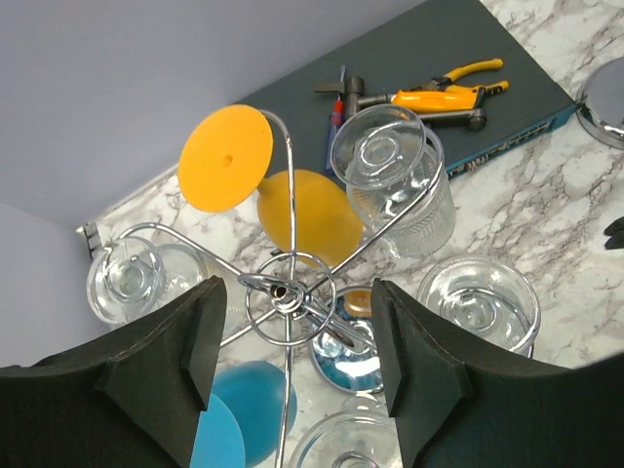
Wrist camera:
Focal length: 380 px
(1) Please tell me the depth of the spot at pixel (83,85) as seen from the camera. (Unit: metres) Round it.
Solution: 0.52 metres
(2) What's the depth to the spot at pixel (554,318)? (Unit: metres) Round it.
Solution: 0.47 metres
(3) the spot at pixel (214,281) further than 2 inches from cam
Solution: yes
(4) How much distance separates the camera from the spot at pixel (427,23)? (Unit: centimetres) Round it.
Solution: 61 centimetres
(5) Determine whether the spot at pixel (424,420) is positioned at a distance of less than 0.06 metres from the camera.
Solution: no
